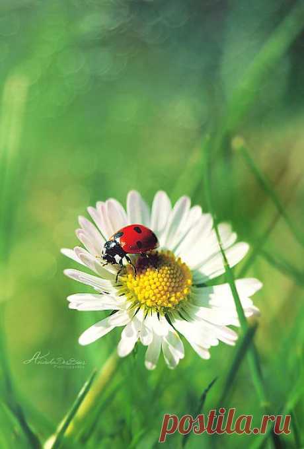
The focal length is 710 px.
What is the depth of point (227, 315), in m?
0.084
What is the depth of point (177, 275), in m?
0.090
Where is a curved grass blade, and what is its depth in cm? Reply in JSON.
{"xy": [238, 303], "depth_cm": 8.1}
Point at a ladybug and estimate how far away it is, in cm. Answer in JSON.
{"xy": [129, 245], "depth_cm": 8.8}
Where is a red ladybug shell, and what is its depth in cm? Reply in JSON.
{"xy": [136, 239], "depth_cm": 8.9}
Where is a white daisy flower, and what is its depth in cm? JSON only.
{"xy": [161, 280], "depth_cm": 8.8}
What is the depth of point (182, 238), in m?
0.098
